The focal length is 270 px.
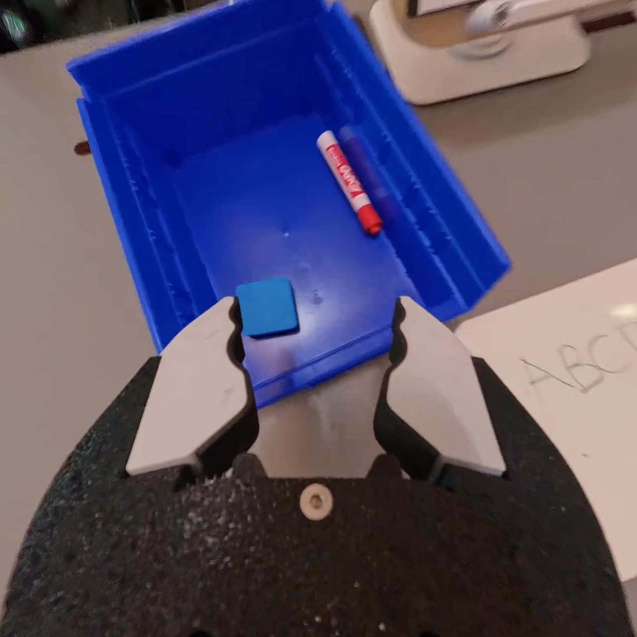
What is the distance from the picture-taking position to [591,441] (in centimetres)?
23.1

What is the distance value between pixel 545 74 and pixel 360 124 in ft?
0.835

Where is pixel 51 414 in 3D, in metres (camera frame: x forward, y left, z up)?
(0.251, 0.251, -0.091)

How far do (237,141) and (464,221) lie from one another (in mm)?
263

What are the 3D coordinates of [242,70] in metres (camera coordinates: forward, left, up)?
(0.247, 0.070, 0.229)

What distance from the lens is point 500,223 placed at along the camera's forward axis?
10.85 inches

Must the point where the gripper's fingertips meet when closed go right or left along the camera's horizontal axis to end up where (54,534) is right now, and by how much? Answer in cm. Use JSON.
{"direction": "left", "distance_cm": 4.7}

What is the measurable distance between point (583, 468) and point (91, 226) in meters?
0.527

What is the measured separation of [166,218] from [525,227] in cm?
34.8

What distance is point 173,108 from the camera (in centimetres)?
25.2

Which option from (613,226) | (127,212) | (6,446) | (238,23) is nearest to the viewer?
(127,212)

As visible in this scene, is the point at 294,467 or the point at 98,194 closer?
the point at 294,467

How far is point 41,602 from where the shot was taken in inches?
1.61

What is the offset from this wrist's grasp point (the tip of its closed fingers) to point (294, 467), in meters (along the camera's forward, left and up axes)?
(0.093, 0.021, -0.143)

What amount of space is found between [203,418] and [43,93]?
0.502 metres

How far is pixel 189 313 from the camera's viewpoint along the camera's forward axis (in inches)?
7.97

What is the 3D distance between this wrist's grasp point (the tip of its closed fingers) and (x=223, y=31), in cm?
25.0

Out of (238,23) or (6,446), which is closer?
(238,23)

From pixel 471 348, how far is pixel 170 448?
0.259 metres

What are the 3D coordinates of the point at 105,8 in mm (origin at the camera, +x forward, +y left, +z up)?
(1304, 1042, 1515)

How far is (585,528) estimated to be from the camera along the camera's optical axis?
4.9cm

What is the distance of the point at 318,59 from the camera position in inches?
10.10

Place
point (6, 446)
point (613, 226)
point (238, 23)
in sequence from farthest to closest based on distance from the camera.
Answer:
point (613, 226) → point (6, 446) → point (238, 23)

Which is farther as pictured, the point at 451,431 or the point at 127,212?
the point at 127,212

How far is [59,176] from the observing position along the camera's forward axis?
0.995ft

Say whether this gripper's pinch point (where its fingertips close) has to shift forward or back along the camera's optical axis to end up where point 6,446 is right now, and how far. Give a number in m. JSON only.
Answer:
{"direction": "forward", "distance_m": 0.103}

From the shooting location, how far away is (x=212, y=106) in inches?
10.39
